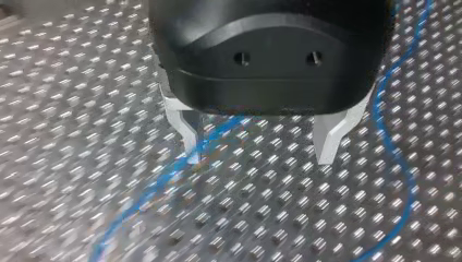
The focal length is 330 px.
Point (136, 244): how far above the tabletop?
0.000m

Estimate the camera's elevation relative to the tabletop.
0.239m

